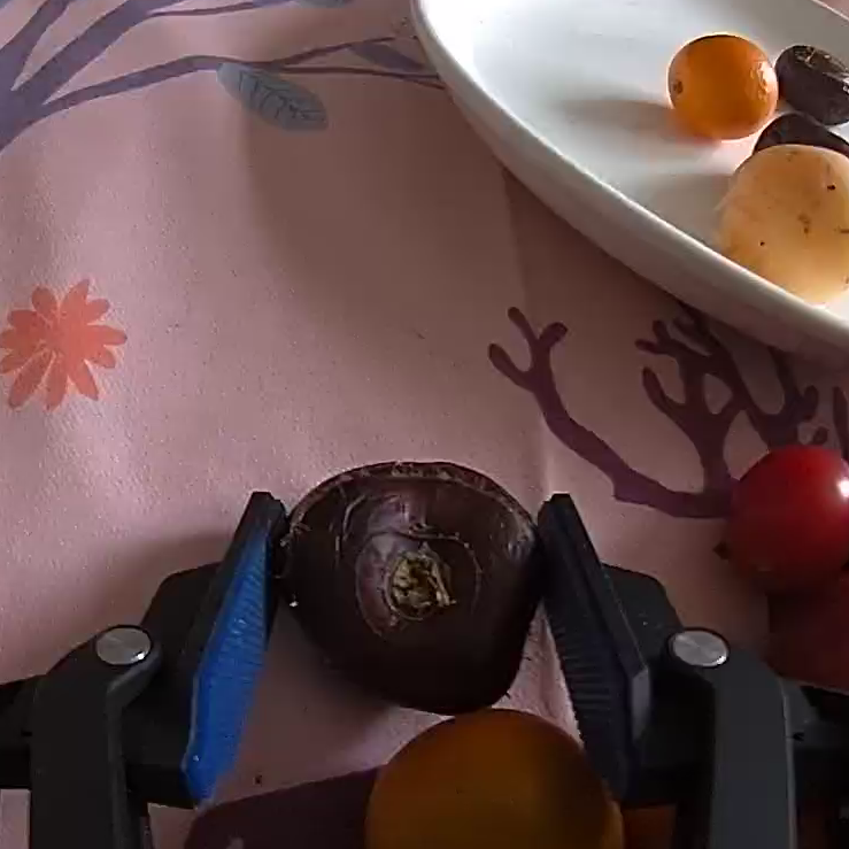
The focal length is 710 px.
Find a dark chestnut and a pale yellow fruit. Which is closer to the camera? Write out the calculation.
Dark chestnut: at (408, 568), depth ≈ 10.2 cm
Pale yellow fruit: at (797, 220), depth ≈ 15.0 cm
Depths: 10.2 < 15.0
Answer: dark chestnut
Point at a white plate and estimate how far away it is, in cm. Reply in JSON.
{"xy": [555, 33], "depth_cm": 25.0}
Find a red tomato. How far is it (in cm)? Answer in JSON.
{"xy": [797, 510], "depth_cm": 11.5}
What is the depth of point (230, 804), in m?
0.095
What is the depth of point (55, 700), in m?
0.065
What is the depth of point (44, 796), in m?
0.051
